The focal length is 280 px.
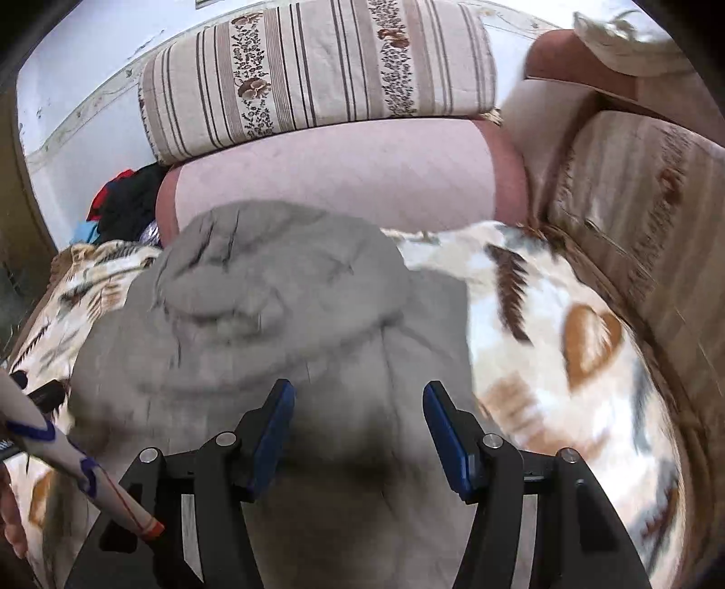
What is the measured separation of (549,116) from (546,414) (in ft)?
1.889

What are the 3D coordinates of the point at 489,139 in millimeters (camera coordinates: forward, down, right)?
(431, -344, 260)

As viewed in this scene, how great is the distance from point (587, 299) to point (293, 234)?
16.27 inches

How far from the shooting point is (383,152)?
0.432 meters

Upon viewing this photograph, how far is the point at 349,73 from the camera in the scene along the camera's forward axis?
14.84 inches

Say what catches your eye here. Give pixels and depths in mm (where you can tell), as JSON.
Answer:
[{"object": "sofa armrest cushion", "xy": [635, 204]}, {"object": "blanket", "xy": [567, 340], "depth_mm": 270}]

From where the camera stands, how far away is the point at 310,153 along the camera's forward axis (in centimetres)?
43.6

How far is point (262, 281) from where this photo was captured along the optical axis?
22.1 centimetres

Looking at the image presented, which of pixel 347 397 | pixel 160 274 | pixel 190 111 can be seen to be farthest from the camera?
pixel 190 111

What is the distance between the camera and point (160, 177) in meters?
0.511

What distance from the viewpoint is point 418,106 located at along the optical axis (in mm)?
427

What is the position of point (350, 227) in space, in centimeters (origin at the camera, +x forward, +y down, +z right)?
(28.9, -9.1, -0.8)

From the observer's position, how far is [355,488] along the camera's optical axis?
0.550ft

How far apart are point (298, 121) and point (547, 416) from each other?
592mm

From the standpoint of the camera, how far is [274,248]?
25.6 centimetres

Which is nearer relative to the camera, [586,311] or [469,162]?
[586,311]

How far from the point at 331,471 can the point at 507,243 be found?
0.438 meters
